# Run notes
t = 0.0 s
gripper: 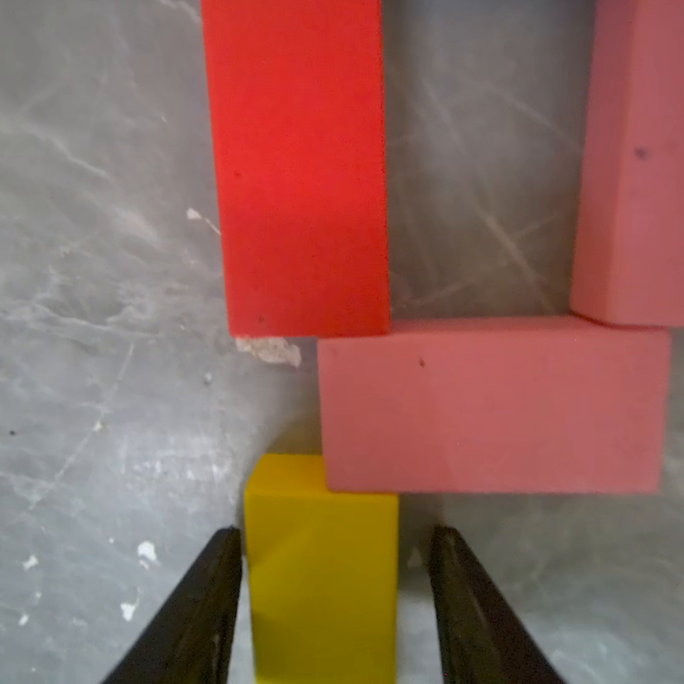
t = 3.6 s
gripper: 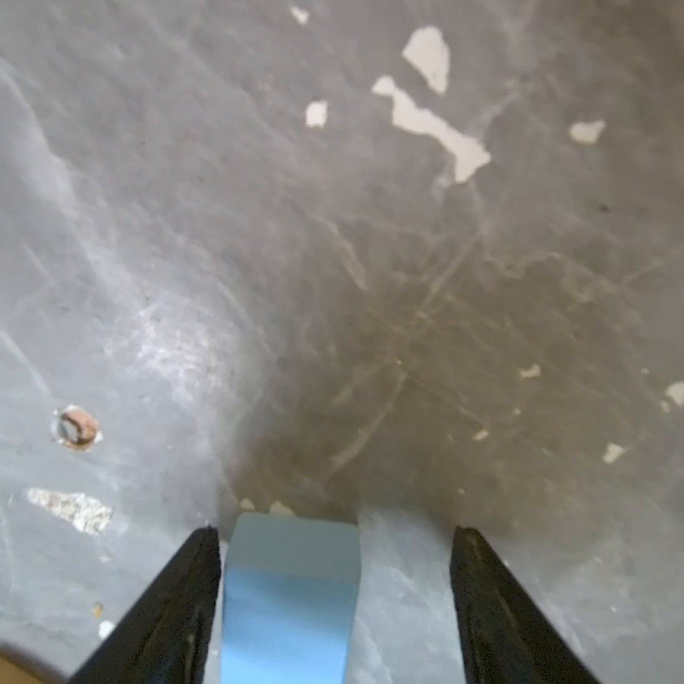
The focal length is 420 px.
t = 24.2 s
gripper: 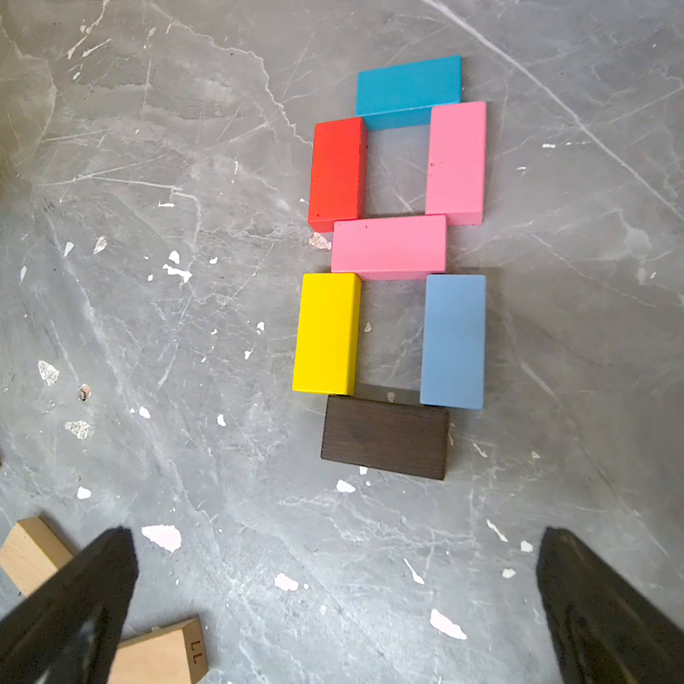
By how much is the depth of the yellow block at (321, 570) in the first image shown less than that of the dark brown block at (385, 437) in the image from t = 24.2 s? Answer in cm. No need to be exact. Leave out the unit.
12
